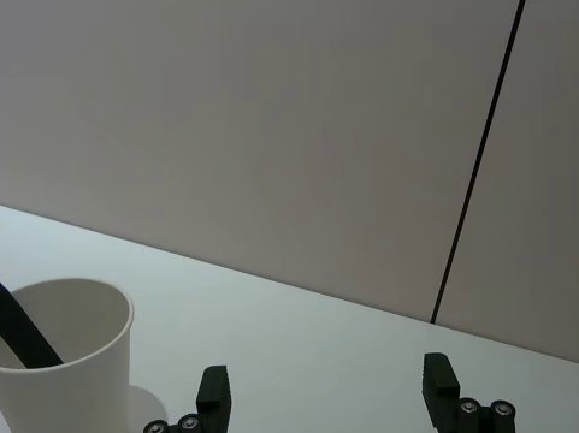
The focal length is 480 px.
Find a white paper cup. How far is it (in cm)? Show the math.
Position in the image: (65, 411)
Endpoints: (1, 411), (127, 342)
Size in pixels = √((127 - 1)² + (411 - 342)²) = 144 px
True size ≈ 7.8 cm
Distance = focal length · true size / size in pixels = 480 · 7.8 / 144 = 26.0 cm
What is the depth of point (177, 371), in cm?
40.8
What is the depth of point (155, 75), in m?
0.47
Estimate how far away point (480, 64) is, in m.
0.38
